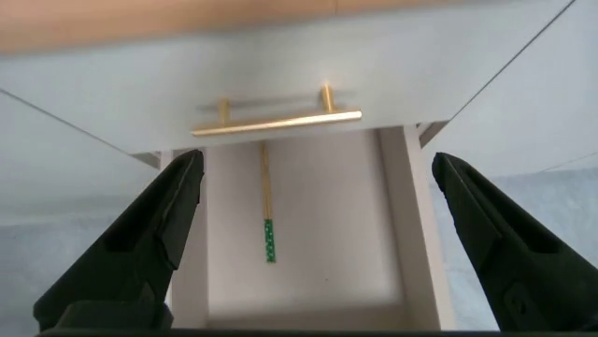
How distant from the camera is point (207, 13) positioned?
16.9cm

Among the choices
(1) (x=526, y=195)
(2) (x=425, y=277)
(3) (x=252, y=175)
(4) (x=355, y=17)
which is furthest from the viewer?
(1) (x=526, y=195)

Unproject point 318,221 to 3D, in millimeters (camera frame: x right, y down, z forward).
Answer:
(36, 89, 515)

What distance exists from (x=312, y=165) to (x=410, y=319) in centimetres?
28.4

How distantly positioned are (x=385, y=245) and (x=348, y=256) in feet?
0.201

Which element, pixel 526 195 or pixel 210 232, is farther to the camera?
pixel 526 195

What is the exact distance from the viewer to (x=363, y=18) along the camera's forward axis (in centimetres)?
16.3

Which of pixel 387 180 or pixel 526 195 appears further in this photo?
pixel 526 195

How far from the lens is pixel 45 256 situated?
913mm

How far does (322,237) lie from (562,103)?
353mm

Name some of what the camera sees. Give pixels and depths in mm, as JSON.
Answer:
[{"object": "chopsticks", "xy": [268, 211], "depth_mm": 522}]

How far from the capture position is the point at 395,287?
0.482 metres

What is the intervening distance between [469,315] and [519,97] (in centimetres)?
73.6

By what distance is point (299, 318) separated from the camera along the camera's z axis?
1.598 feet

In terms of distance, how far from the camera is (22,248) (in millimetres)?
923

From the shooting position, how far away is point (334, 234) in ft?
1.669

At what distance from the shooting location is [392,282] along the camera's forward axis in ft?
1.586

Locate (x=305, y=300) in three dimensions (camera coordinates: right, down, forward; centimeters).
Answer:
(1.4, 21.3, 49.2)
